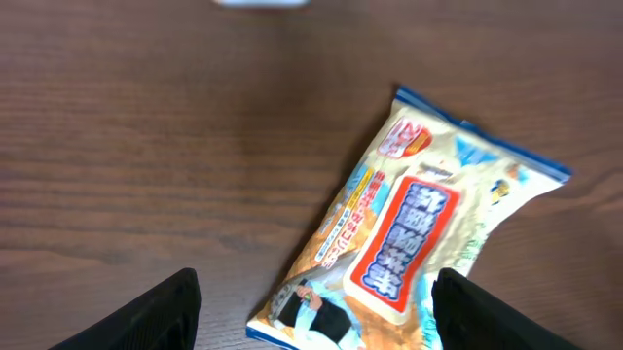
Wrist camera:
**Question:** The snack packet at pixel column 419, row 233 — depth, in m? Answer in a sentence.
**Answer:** In this image, the depth of the snack packet at pixel column 419, row 233 is roughly 0.198 meters.

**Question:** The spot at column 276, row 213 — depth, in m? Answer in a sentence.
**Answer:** In this image, the depth of the spot at column 276, row 213 is roughly 0.247 meters.

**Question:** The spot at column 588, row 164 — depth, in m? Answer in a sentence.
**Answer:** In this image, the depth of the spot at column 588, row 164 is roughly 0.308 meters.

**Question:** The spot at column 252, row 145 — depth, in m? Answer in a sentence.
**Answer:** In this image, the depth of the spot at column 252, row 145 is roughly 0.251 meters.

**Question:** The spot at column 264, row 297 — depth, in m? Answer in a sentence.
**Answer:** In this image, the depth of the spot at column 264, row 297 is roughly 0.236 meters.

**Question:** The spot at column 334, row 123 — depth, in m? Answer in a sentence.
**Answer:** In this image, the depth of the spot at column 334, row 123 is roughly 0.267 meters.

